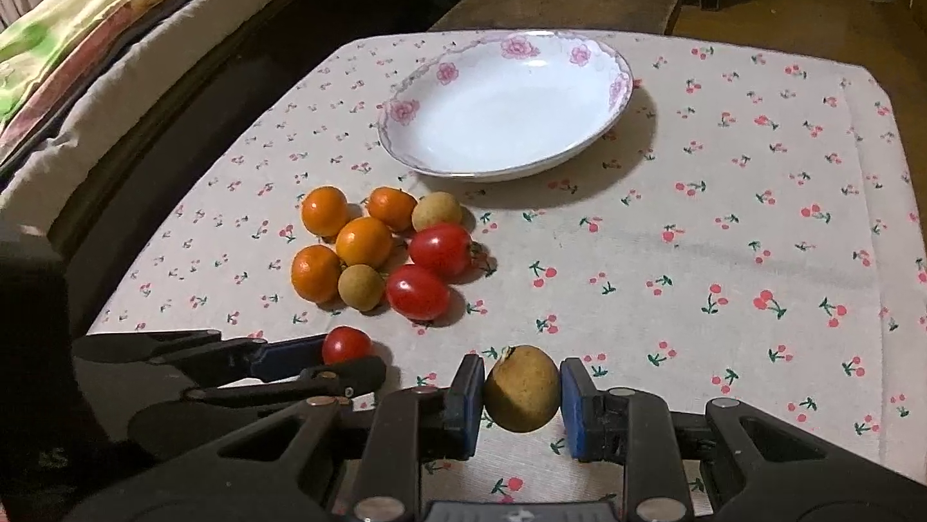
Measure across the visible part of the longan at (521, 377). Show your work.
Real span: about 2.5 cm
Opposite edges: (521, 345), (521, 433)
Span in the image = 433 - 345 = 88 px
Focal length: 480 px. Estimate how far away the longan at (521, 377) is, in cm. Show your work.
Distance from the camera = focal length * real span / span in the image = 480 * 2.5 / 88 = 13.6 cm
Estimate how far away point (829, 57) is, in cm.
78.9
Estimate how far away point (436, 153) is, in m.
0.343
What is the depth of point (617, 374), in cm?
22.5
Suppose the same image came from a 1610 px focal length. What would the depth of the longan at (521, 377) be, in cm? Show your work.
Distance from the camera = focal length * real span / span in the image = 1610 * 2.5 / 88 = 45.7 cm
